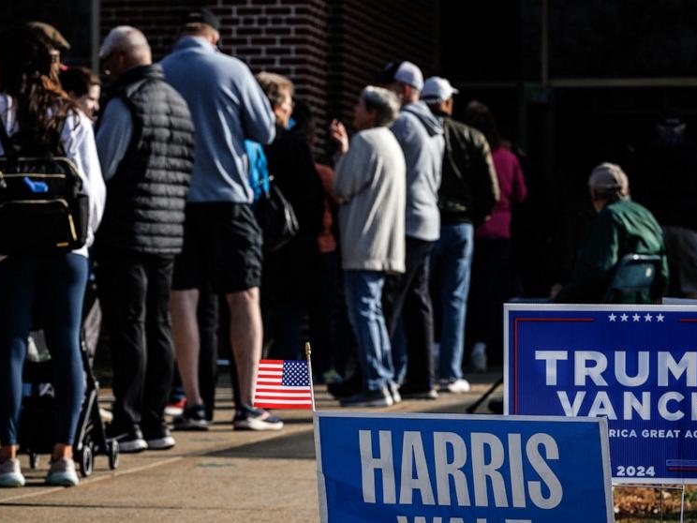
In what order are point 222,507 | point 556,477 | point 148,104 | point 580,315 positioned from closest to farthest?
point 556,477, point 580,315, point 222,507, point 148,104

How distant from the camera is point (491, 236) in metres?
26.9

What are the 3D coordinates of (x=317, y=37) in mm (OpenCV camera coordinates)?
(-252, -1804, 29218)

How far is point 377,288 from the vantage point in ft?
72.3

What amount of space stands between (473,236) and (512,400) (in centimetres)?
1565

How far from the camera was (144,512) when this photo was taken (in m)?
13.5

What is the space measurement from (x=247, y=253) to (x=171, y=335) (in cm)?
59

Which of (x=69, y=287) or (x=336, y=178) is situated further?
(x=336, y=178)

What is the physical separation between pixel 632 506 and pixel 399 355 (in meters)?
10.5

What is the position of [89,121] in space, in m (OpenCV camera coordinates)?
(-1.06, -0.57, 14.84)

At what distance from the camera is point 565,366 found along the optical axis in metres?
11.2

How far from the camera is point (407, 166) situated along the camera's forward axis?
22.9m

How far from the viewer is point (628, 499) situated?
14.5 meters

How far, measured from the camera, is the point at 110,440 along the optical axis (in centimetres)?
1566

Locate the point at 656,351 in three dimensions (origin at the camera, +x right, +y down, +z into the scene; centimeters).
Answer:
(94, 27, 1107)

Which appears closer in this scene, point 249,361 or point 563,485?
point 563,485

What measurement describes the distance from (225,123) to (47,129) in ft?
14.4

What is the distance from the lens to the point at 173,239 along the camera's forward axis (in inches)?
672

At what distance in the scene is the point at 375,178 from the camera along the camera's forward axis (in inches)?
856

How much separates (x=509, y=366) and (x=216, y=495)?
3.38m

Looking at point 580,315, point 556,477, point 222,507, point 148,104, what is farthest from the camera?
point 148,104

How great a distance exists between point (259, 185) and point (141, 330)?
3474 millimetres

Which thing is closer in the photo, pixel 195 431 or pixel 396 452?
pixel 396 452
